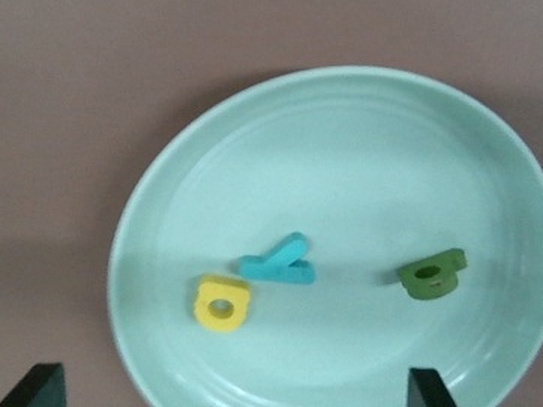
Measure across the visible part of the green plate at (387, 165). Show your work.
Real span: about 19.7 cm
Edges: (133, 381), (534, 160)
Span in pixels = sqrt((534 - 133)^2 + (381 - 160)^2) = 458 px
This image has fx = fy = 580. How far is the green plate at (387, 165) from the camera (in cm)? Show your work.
Depth = focal length * real span / span in pixels = 580 * 19.7 / 458 = 24.9 cm
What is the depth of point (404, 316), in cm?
28.2
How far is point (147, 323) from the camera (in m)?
0.26
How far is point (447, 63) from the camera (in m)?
0.25
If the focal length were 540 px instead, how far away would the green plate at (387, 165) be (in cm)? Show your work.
Depth = focal length * real span / span in pixels = 540 * 19.7 / 458 = 23.2 cm
